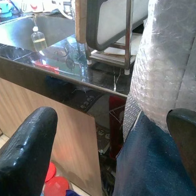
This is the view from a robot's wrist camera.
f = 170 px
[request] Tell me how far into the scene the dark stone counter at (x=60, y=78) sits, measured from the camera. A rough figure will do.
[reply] 43cm
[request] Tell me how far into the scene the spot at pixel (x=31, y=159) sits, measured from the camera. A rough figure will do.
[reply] 6cm
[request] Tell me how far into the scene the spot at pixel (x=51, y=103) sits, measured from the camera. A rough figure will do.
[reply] 55cm
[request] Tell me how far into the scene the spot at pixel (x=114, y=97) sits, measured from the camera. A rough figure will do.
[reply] 35cm
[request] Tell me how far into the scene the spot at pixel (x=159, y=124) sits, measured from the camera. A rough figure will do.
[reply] 15cm
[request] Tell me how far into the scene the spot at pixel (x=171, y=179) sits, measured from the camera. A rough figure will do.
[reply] 18cm
